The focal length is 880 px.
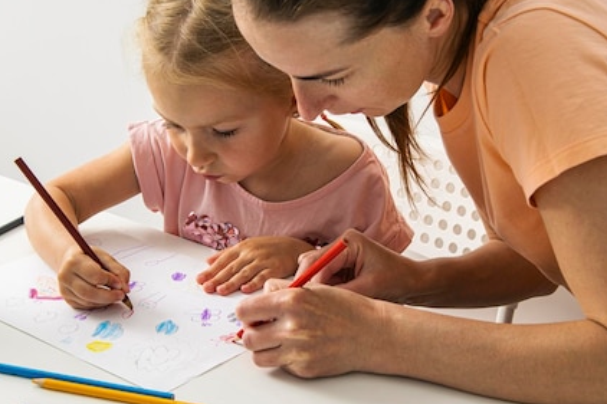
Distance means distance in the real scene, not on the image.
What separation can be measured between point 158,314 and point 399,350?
279mm

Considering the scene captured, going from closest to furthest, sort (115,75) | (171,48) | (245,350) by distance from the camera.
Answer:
(245,350) → (171,48) → (115,75)

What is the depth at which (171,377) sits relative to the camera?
83 cm

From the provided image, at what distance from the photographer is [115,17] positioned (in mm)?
2265

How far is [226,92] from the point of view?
110cm

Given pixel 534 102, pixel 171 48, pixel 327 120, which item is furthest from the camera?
pixel 327 120

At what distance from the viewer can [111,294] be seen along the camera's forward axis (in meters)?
0.95

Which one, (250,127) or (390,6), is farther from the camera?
(250,127)

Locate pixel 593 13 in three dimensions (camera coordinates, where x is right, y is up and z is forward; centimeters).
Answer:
(26, 17, 79)

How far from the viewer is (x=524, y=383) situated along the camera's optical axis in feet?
2.57

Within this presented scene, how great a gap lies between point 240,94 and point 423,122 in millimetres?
746

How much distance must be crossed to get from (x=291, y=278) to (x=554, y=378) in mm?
392

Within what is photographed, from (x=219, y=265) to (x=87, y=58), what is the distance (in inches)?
59.0

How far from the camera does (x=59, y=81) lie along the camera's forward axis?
2486 millimetres

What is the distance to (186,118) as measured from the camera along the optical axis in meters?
1.10

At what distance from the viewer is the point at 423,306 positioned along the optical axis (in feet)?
3.55

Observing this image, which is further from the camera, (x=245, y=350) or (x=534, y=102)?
(x=245, y=350)

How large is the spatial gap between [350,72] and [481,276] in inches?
15.6

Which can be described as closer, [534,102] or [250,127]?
[534,102]

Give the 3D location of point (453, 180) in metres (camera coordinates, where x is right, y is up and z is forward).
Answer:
(0.26, 0.04, 1.49)

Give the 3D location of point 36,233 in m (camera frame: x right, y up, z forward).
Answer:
(-0.33, -0.04, 1.10)

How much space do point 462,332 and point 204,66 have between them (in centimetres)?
48

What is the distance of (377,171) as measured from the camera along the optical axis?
1.30 meters
